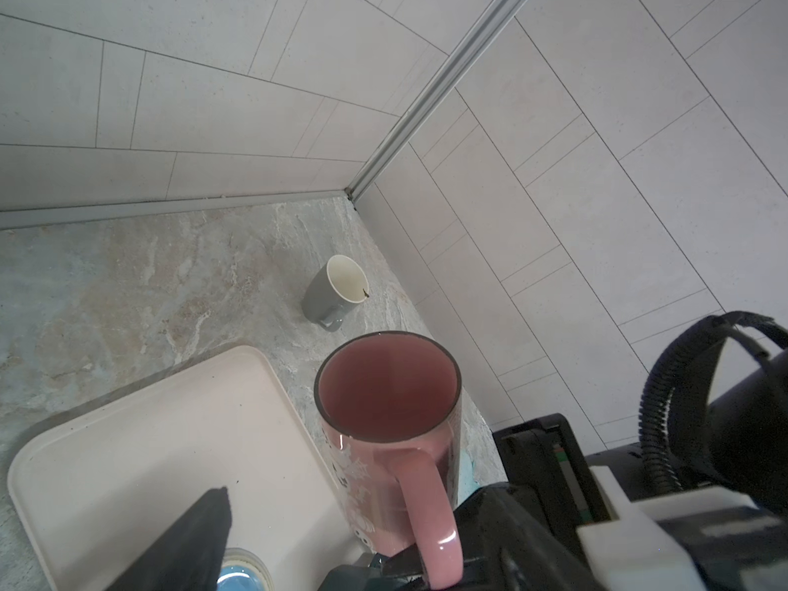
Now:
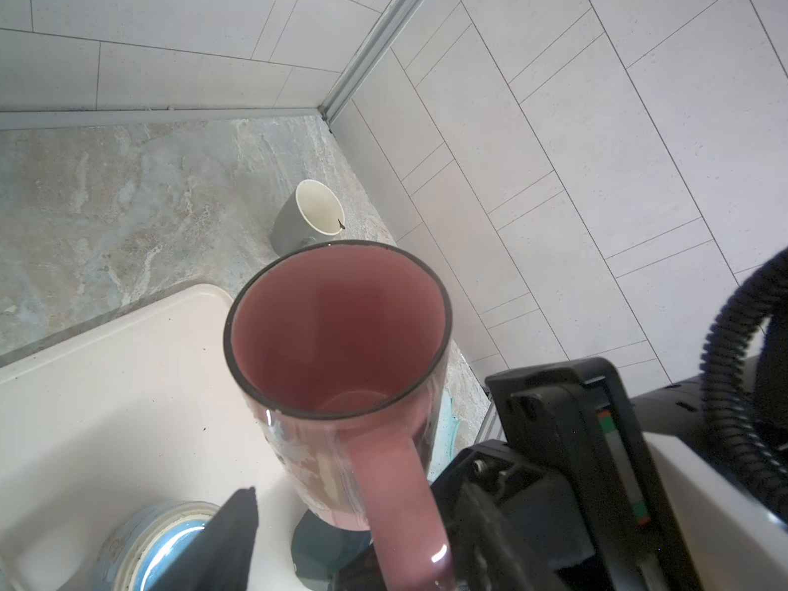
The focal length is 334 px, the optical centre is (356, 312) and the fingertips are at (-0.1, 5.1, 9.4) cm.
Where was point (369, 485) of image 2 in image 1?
[407, 493]
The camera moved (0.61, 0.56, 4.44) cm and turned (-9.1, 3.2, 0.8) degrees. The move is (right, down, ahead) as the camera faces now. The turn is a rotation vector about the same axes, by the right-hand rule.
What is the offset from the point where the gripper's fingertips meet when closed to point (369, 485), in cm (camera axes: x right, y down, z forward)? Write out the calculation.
Same point in image 1: (407, 493)
Lens distortion: small, but non-square pixels can throw off triangulation
Depth by eye ≈ 9.1 cm
Right of the camera ≈ 0.4 cm
Down from the camera ≈ 4.4 cm
From the fingertips = (right, down, depth) - fingertips = (0.4, 4.4, 9.1) - (-0.1, 5.1, 9.4) = (0.5, -0.7, -0.3) cm
Would the fingertips close on that exact spot? yes
